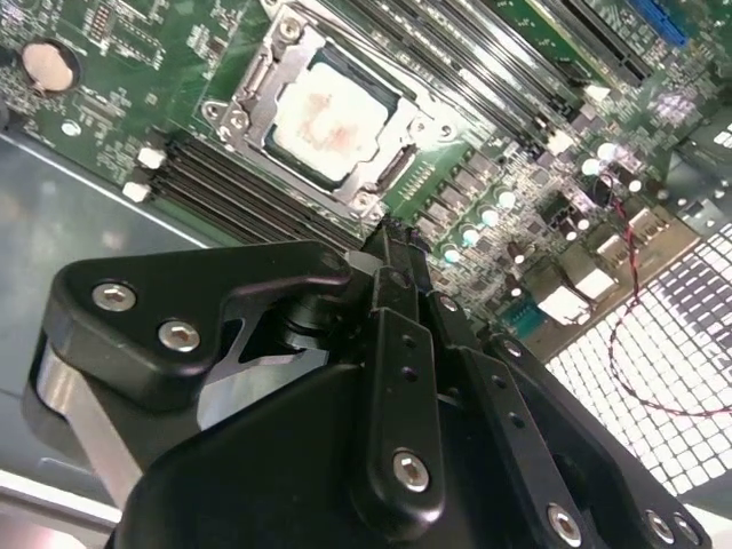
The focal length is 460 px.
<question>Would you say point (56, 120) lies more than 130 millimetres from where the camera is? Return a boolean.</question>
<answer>true</answer>
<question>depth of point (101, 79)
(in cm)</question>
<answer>Roughly 20.2 centimetres from the viewpoint.</answer>
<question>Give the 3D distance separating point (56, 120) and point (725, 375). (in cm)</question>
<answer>I get 30.6 centimetres.</answer>
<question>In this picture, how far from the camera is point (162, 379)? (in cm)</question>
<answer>Its depth is about 6.5 centimetres.</answer>
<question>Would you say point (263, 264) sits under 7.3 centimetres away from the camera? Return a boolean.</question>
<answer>false</answer>
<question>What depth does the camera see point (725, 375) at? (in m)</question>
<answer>It's about 0.169 metres away.</answer>
